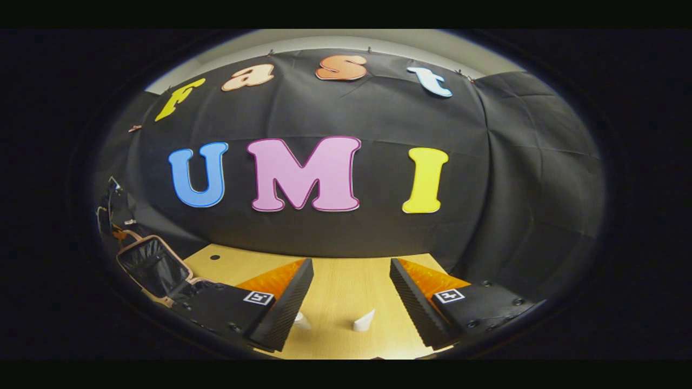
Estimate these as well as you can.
What's the camera depth reading for the spot at pixel [359, 287]? (Unit: cm) A rough figure will do. Leave out the unit.
52

Quick one: depth of the spot at pixel [333, 210]? (Unit: cm) A rough figure will do. Leave out the unit.
57

Looking at this photo, what's the depth of the spot at pixel [333, 254]? (Unit: cm) A rough figure will do. Leave out the unit.
64

When you look at this picture and think about how far things are from the camera, which would you say is nearer, the spot at pixel [437, 204] or the spot at pixel [237, 182]?
spot at pixel [237, 182]

What distance separates the spot at pixel [429, 195] from the camera? (Unit: cm) A rough figure will do. Leave out the unit.
57

Estimate how far from the lens the spot at pixel [297, 117] is. (Unit: cm) A rough figure will do. Leave out the unit.
43

